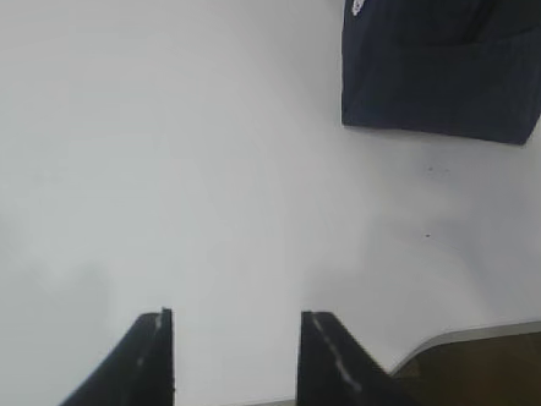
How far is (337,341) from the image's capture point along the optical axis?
4.09 inches

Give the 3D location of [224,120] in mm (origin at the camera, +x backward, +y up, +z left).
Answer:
(-448, 62, 34)

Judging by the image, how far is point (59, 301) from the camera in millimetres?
360

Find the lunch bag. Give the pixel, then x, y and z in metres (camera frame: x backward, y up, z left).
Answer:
(452, 34), at (-0.343, 0.093, -0.100)

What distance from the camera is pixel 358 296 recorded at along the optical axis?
0.364 meters

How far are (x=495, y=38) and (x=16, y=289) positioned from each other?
317 millimetres

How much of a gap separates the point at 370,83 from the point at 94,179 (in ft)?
0.648

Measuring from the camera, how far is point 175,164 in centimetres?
42.4

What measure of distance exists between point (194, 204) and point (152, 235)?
0.036m

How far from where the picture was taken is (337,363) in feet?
0.313

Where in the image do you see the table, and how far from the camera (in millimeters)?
(55, 144), 434 millimeters

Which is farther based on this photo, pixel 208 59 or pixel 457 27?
pixel 208 59

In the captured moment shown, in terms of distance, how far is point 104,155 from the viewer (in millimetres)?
428

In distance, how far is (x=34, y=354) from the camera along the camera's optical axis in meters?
0.339

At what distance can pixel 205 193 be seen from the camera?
409 millimetres

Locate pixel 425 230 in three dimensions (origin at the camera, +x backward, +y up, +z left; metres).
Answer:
(-0.392, -0.017, -0.098)

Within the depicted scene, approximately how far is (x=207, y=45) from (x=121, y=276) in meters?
0.219

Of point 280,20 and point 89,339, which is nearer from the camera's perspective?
point 89,339
